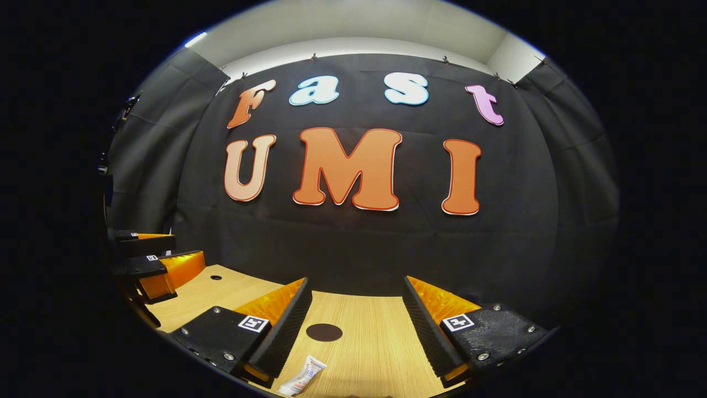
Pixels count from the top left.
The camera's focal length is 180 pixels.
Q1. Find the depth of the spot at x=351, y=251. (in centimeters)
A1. Approximately 55.6 cm.

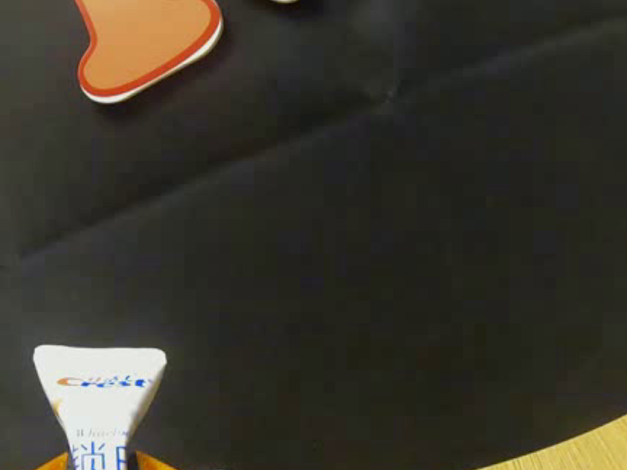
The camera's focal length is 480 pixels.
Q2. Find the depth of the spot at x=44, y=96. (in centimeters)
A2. Approximately 29.3 cm.

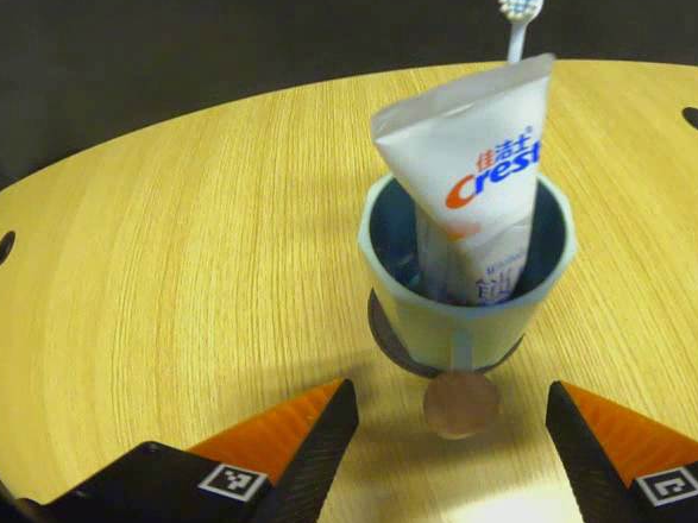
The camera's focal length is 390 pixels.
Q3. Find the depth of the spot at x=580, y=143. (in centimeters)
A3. Approximately 26.1 cm.

